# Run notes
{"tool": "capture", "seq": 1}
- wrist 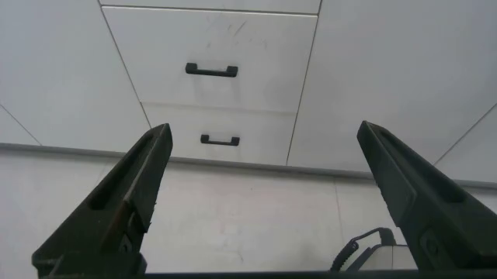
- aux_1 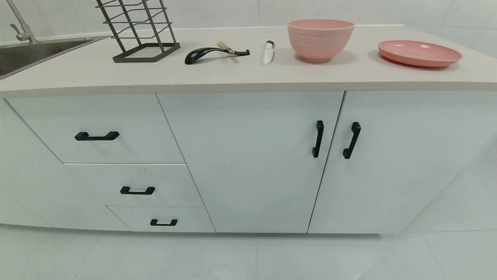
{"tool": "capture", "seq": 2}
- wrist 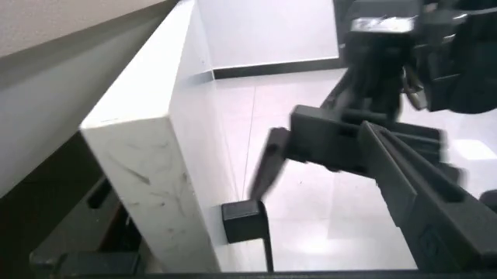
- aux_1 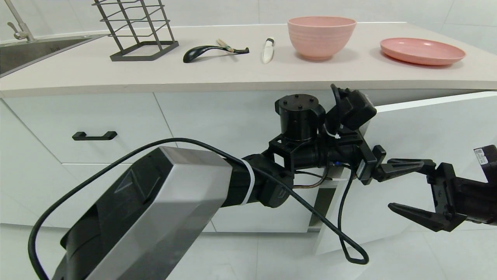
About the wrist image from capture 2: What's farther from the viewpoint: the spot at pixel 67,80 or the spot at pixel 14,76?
spot at pixel 67,80
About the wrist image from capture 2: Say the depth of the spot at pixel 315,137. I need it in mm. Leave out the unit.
186
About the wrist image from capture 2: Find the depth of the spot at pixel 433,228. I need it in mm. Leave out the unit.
77
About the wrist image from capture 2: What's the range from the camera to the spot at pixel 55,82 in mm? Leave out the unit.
156
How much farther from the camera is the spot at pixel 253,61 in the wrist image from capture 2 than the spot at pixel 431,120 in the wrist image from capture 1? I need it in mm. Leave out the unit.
935
